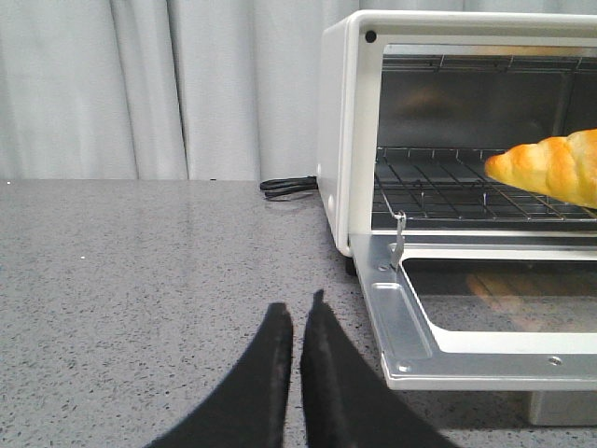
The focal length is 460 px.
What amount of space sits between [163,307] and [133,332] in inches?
1.31

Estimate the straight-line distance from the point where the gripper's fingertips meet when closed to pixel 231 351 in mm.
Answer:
186

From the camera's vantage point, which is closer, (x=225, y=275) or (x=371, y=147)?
(x=371, y=147)

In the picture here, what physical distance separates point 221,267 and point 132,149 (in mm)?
343

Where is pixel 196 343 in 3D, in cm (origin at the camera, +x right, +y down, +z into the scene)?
(-6.6, 8.9, 29.5)

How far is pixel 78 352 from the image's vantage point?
11.28 inches

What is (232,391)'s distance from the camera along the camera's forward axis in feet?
0.240

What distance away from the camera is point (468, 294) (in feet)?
1.158

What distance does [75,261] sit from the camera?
1.343ft

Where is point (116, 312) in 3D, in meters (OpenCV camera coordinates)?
(-0.130, 0.076, 0.330)

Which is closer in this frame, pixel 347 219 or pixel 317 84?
pixel 347 219

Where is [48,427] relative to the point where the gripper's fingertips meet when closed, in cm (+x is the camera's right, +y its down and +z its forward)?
(-12.3, 7.6, 11.3)

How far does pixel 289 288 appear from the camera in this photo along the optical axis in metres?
0.364

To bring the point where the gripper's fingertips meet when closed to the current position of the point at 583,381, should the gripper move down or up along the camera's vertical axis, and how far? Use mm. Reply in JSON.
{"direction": "down", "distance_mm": 47}

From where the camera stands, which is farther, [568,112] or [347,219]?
[568,112]

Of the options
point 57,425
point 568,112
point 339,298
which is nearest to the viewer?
point 57,425

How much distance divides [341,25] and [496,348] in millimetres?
239

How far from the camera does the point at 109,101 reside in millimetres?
638

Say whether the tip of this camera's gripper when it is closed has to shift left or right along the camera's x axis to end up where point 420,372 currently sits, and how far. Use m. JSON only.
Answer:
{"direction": "right", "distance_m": 0.057}

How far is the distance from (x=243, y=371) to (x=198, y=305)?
27.3 centimetres

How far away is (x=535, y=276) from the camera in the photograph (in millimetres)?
382

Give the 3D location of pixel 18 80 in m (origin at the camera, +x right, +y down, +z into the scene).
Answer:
(-0.387, -0.172, 0.640)

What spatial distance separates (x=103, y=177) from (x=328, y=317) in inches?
25.37

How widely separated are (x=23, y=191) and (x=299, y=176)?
1.229 feet

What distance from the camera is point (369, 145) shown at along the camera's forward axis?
1.090ft

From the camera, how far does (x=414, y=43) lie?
0.316 m

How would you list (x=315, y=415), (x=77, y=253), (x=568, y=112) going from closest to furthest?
(x=315, y=415) → (x=77, y=253) → (x=568, y=112)
